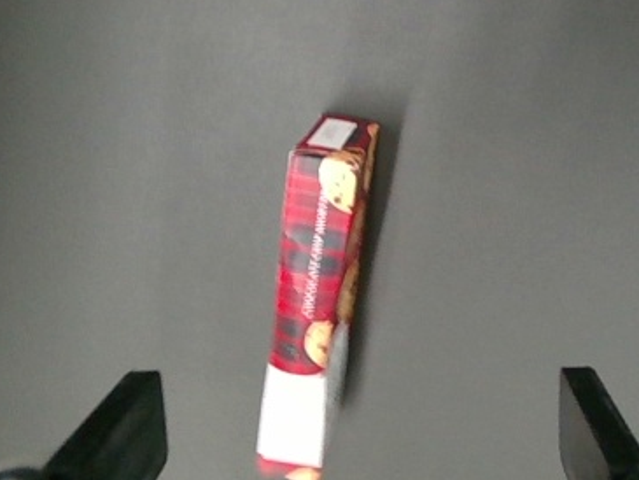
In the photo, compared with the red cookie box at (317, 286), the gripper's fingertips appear lower.
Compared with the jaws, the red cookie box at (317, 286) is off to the left.
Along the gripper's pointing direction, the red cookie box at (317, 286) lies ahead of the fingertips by 23.7 centimetres.
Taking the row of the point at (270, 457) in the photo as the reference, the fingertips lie above it.
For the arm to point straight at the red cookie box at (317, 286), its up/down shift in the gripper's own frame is 6.8 centimetres down.
